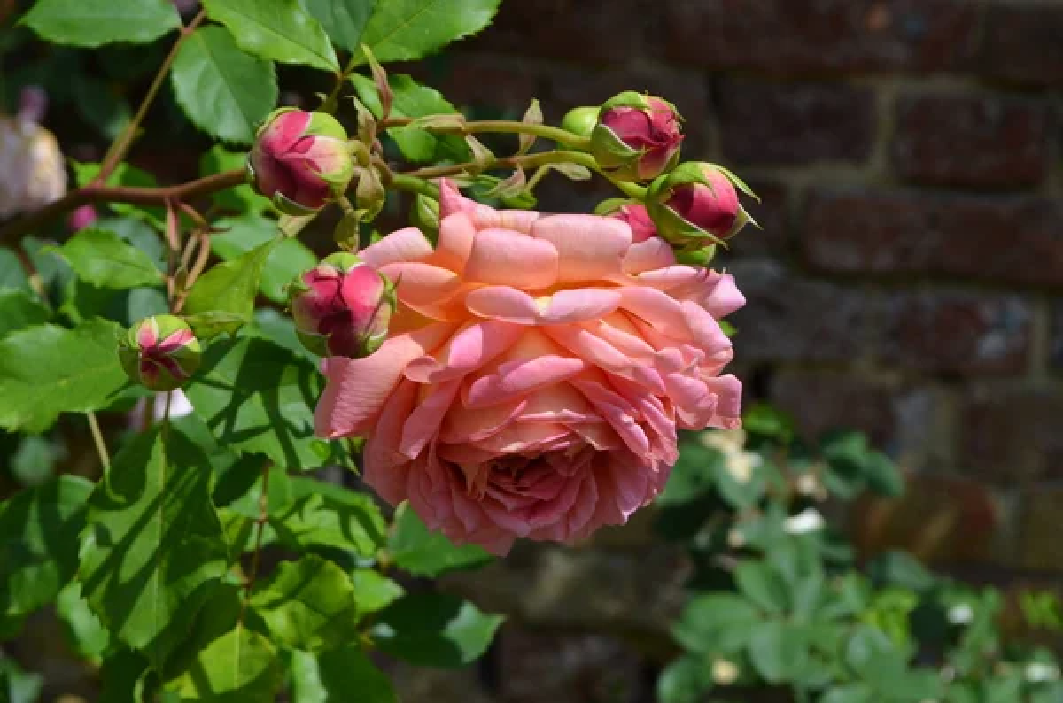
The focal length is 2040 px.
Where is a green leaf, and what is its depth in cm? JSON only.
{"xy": [153, 542], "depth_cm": 56.8}
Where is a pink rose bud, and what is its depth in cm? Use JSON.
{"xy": [697, 206], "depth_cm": 51.3}
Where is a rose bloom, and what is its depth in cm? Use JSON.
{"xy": [532, 374], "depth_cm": 49.7}
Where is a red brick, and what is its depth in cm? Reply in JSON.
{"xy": [971, 140], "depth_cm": 121.5}
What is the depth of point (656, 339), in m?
0.511
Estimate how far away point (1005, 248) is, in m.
1.224
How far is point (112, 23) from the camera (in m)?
0.654
